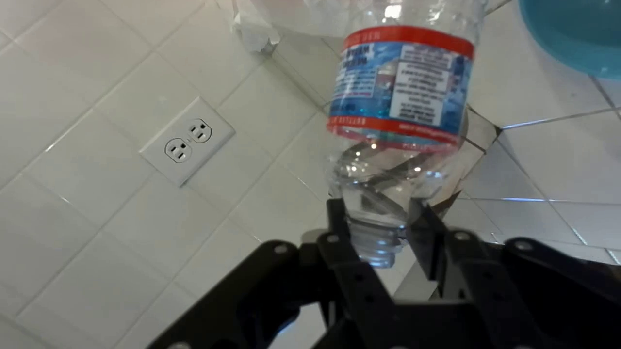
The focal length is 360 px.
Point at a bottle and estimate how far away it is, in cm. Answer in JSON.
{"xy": [398, 104], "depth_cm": 13.4}
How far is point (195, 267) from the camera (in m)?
0.479
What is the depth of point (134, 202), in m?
0.458
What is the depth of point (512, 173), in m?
0.383
